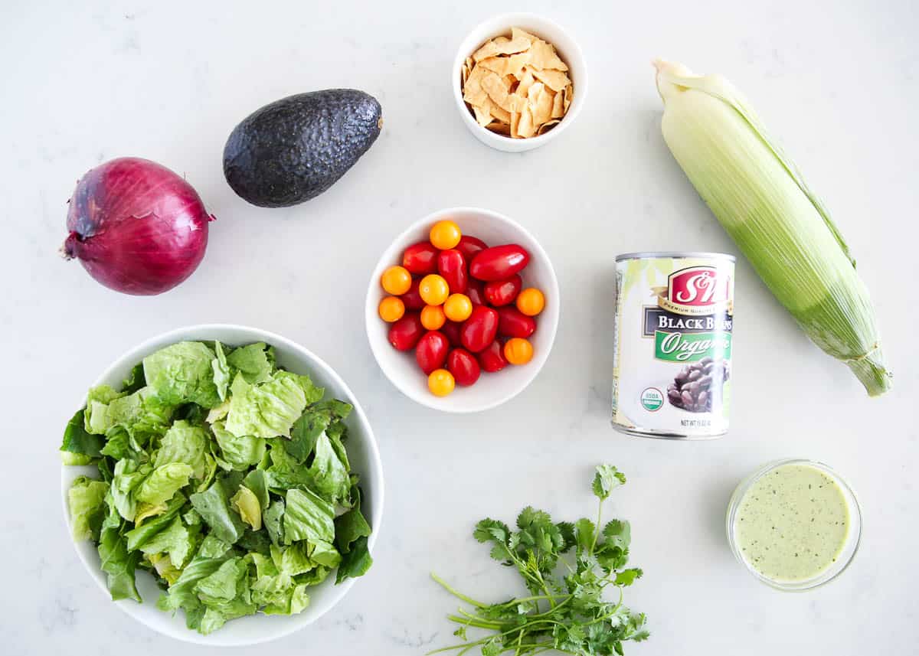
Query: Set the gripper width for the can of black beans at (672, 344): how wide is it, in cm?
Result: Roughly 7.0cm.
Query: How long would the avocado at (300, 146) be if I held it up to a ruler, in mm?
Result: Roughly 104mm.
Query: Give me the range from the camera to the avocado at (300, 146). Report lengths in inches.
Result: Roughly 22.0in.
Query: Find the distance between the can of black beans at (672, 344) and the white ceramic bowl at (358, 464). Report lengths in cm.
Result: Roughly 21.0cm.
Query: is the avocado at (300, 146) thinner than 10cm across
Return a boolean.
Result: True
